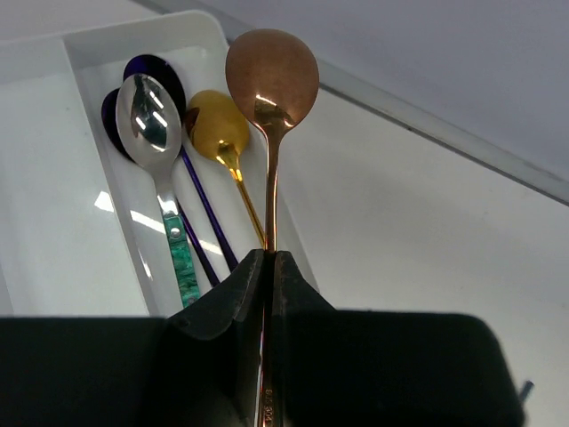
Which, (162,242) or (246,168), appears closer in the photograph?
(162,242)

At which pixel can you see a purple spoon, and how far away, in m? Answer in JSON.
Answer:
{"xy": [157, 68], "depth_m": 0.253}

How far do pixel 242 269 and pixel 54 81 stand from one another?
23.1cm

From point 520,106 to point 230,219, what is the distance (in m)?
0.241

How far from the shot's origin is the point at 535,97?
0.839 feet

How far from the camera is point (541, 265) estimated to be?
0.302 m

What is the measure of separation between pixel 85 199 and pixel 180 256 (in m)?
0.075

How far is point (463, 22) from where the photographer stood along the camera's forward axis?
0.730 feet

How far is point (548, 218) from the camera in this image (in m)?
0.314

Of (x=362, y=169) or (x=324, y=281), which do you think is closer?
(x=324, y=281)

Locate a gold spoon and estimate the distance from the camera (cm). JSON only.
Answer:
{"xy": [220, 124], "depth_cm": 25.0}

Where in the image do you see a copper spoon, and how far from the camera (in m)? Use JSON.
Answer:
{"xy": [271, 79], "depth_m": 0.136}

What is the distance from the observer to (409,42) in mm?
250

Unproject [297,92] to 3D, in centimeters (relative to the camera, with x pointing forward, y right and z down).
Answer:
(13.9, 0.7, -5.1)

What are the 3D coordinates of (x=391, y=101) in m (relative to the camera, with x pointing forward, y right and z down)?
(0.302, 0.097, -0.102)

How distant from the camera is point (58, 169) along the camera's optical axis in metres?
0.235

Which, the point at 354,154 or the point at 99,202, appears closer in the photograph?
the point at 99,202

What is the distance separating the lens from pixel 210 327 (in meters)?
0.070

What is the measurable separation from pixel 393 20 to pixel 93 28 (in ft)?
0.683

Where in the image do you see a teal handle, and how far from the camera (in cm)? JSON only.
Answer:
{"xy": [180, 256], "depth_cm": 23.5}

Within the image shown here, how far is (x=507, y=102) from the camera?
271 millimetres
